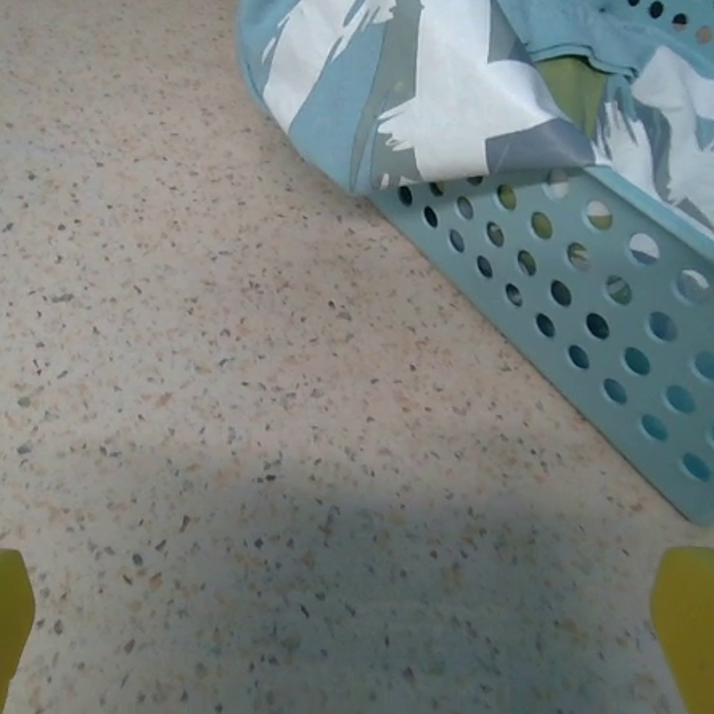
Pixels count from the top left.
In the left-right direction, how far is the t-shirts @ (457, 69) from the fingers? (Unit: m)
Right by 0.030 m.
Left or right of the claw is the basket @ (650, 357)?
Right.
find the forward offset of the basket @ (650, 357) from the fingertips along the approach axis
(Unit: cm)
8.4 cm.
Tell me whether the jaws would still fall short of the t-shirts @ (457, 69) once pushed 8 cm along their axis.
Yes.
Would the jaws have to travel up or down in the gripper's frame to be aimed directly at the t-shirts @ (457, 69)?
Up.
